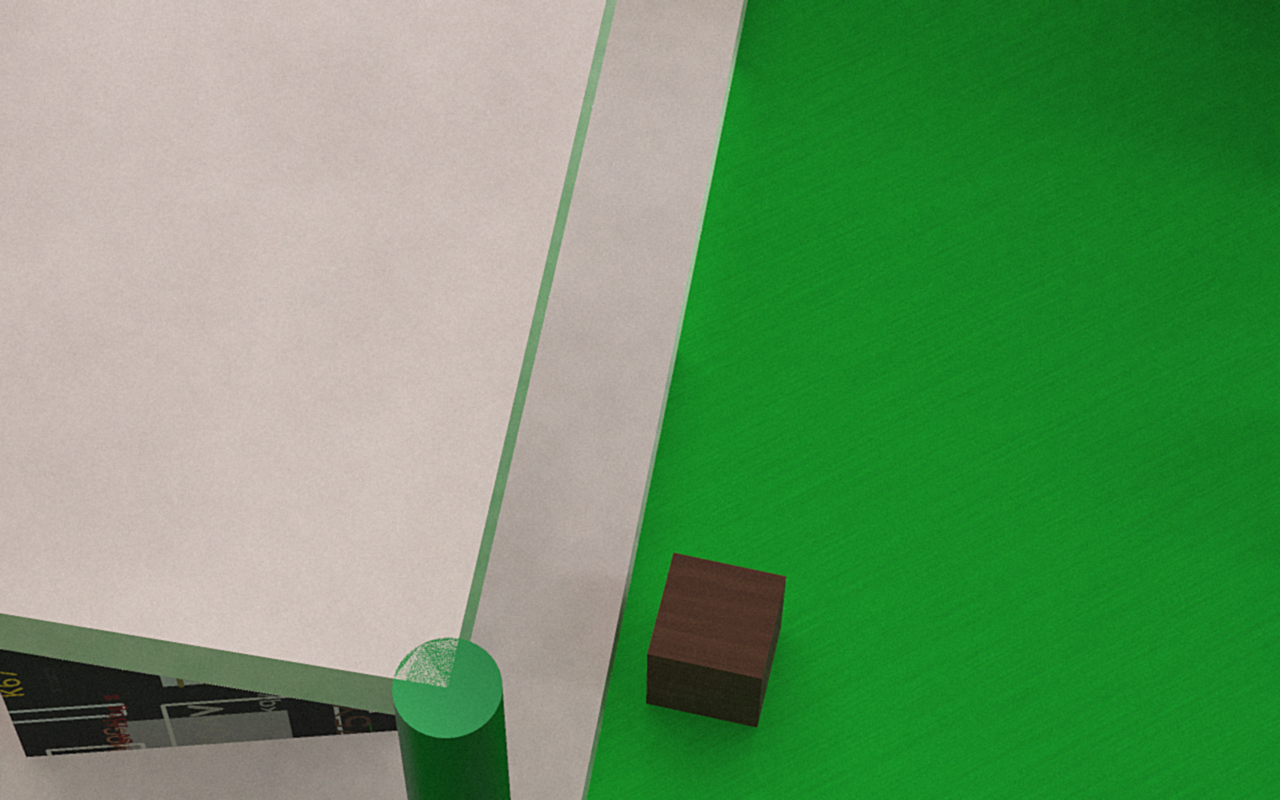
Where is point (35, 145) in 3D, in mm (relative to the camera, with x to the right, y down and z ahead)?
(-99, -42, 508)

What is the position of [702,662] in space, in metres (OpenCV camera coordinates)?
(0.015, 0.062, 0.733)

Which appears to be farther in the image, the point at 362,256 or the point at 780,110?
the point at 780,110

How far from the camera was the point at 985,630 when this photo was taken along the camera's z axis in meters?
0.769

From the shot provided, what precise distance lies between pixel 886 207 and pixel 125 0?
345 mm

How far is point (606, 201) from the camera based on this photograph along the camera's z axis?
817mm

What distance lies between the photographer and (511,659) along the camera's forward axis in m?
0.750

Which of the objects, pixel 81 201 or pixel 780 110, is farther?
pixel 780 110

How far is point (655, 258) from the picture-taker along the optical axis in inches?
31.83

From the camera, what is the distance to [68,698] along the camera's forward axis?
70.9 centimetres

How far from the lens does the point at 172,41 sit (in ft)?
1.704

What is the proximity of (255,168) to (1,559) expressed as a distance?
80 millimetres

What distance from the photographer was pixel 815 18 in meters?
0.865

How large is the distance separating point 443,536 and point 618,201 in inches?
13.92

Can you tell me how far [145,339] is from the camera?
49.0 cm

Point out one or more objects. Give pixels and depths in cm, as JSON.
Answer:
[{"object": "block", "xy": [715, 639], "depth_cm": 73.6}]

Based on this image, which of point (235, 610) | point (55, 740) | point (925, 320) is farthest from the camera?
point (925, 320)

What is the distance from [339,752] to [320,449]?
26.9cm
